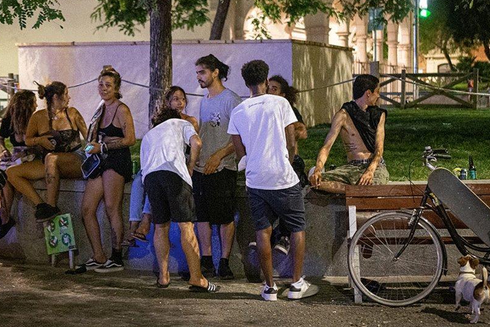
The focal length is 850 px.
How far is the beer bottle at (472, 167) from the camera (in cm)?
765.2
